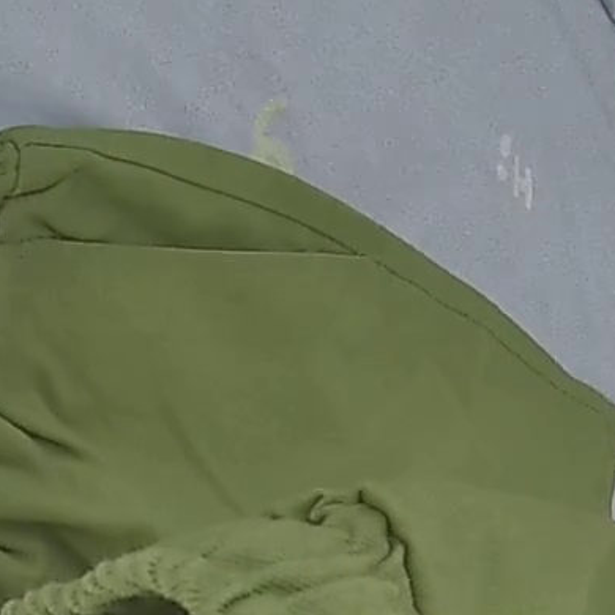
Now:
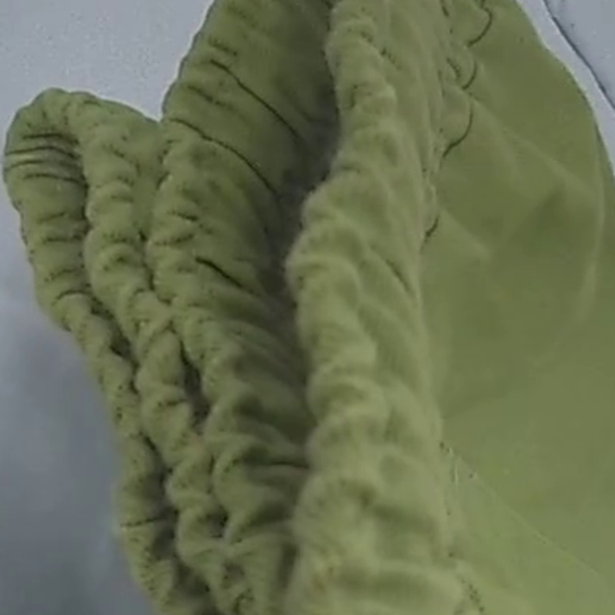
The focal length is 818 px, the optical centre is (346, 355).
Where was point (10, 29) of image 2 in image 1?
out of view
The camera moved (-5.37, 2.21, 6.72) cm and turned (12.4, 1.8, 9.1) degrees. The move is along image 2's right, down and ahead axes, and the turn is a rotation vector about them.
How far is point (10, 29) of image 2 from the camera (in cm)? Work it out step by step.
In image 1: out of view, so can't triangulate
Estimated depth ≈ 14.0 cm
